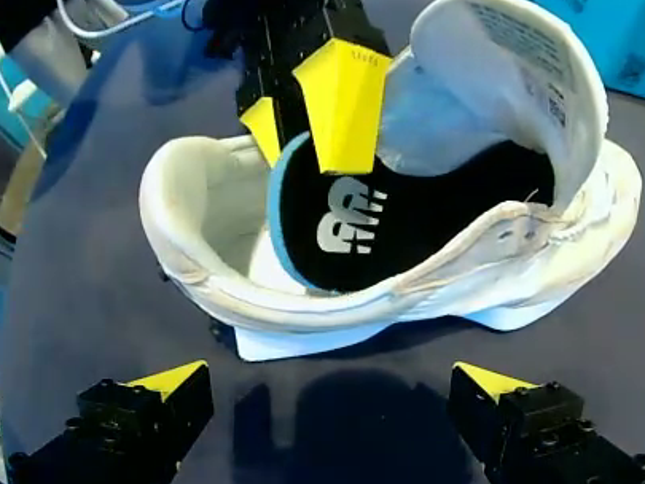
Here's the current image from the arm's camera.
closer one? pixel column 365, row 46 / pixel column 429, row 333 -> Pixel column 365, row 46
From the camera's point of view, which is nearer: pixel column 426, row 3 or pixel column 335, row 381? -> Pixel column 335, row 381
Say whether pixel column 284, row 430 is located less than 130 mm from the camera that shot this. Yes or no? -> No
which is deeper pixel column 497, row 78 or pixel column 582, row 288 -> Pixel column 582, row 288
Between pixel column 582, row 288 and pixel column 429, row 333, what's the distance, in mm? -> 117 mm
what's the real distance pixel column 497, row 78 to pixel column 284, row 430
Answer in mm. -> 195 mm
